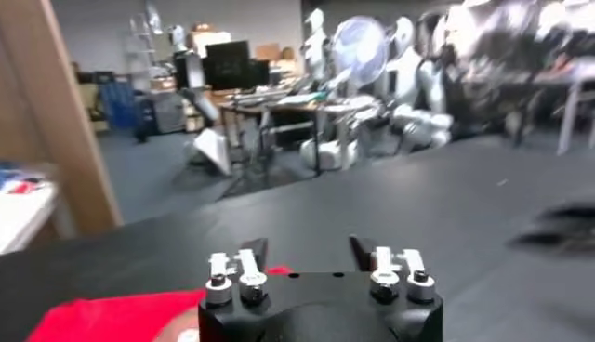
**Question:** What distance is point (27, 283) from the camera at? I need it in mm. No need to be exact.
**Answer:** 417

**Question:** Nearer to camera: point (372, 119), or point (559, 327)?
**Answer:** point (559, 327)

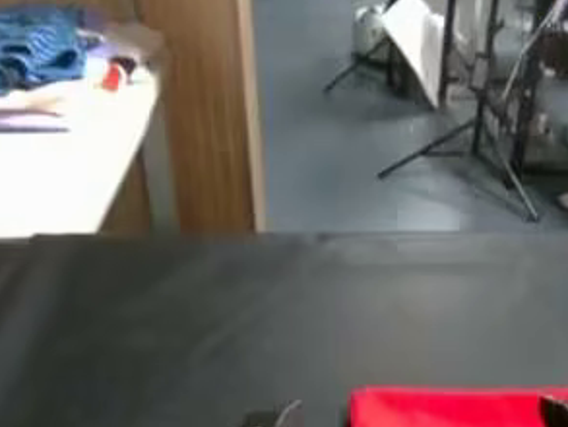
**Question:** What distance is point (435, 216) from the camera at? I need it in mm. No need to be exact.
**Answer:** 2187

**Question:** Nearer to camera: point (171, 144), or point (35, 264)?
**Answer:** point (35, 264)

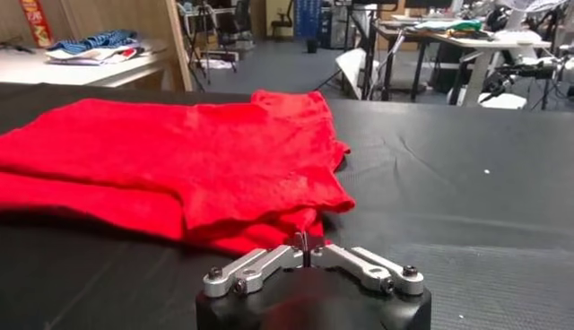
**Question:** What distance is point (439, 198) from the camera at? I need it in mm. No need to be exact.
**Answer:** 317

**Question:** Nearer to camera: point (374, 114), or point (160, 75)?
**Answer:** point (374, 114)

